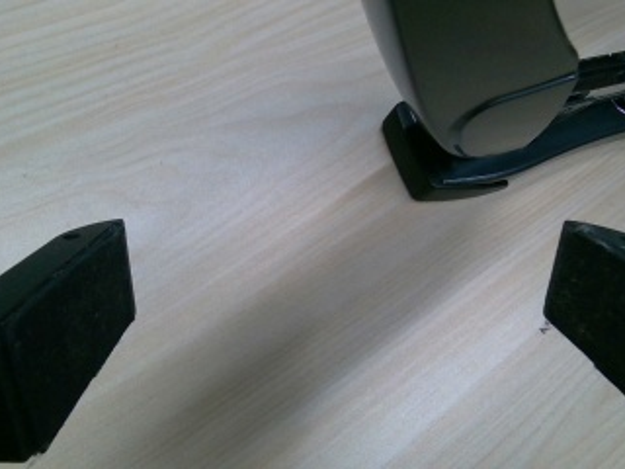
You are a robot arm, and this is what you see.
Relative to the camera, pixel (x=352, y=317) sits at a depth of 17.3 centimetres.
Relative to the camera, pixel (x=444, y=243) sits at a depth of 19.2 centimetres.
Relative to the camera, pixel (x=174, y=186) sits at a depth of 17.6 centimetres.
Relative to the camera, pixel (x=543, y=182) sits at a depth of 21.5 centimetres.
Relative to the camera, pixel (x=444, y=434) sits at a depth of 16.5 centimetres.
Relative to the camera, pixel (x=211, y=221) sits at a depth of 17.4 centimetres.
